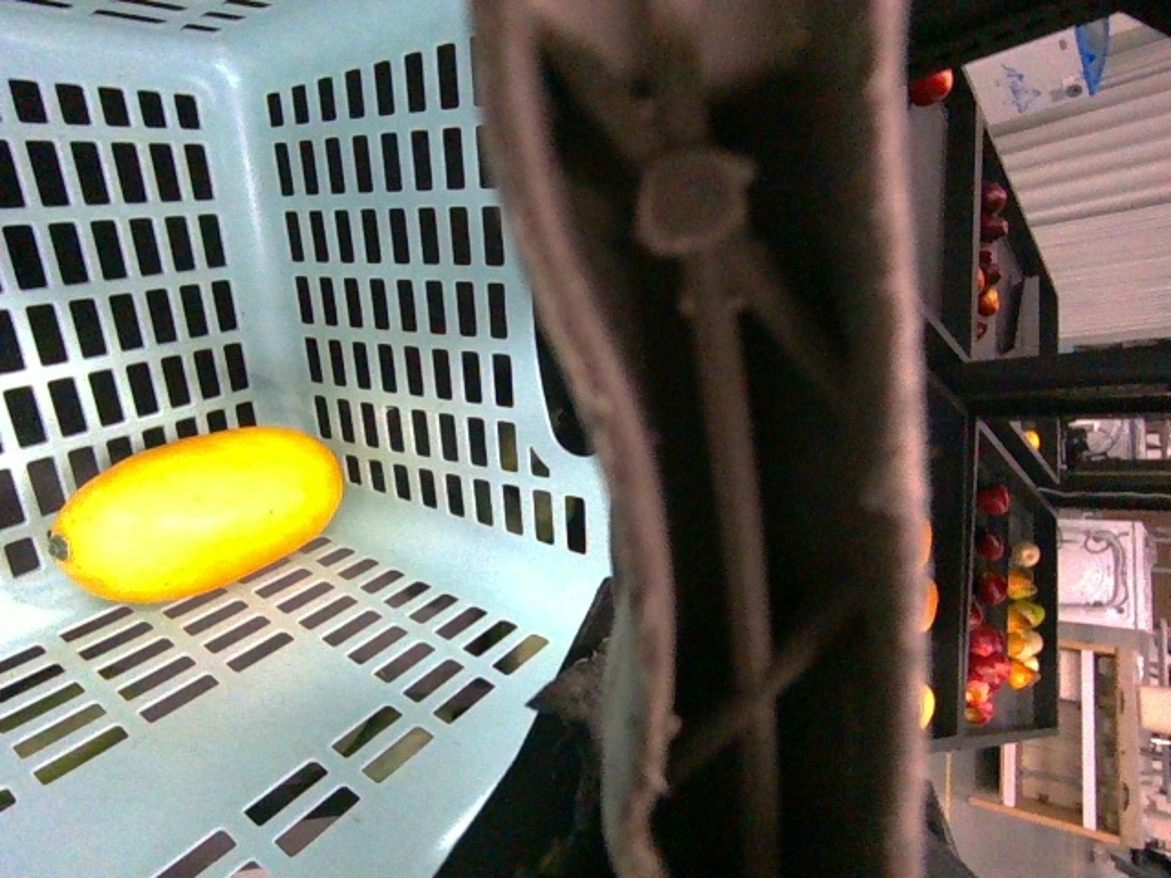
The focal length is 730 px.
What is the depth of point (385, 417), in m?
0.32
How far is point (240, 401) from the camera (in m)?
0.32
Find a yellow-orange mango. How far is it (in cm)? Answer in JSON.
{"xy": [193, 514], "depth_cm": 26.7}
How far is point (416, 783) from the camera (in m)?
0.22
